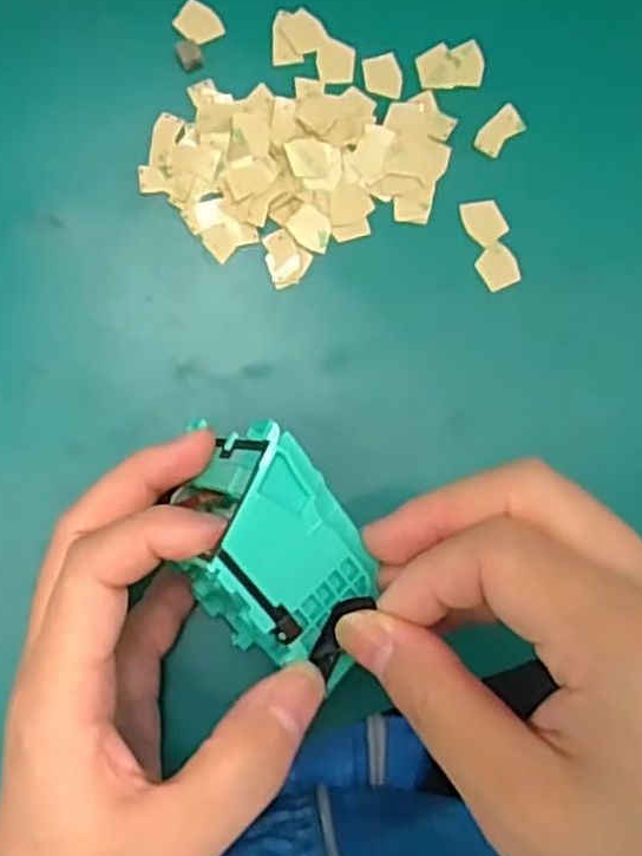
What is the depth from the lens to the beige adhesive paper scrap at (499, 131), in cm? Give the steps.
Edge pixels: (477, 150), (518, 112)
Physical span parallel to the image plane ≈ 2.1 cm
Span in the image = √((518 - 477)² + (150 - 112)²) = 56 px
Focal length ≈ 840 px
Depth = focal length · physical span / span in the image = 840 · 2.1 / 56 = 31.5 cm
